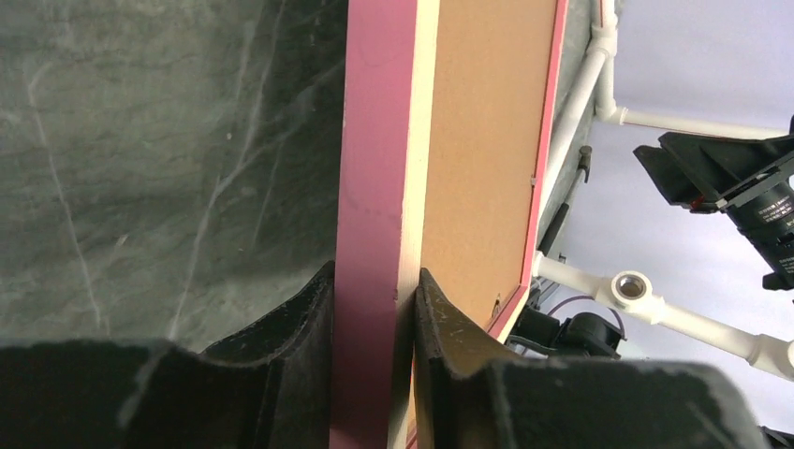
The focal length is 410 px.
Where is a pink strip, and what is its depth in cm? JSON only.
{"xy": [381, 19], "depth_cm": 9.9}
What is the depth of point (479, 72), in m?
0.199
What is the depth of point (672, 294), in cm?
77.0
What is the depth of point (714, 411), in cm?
3.1
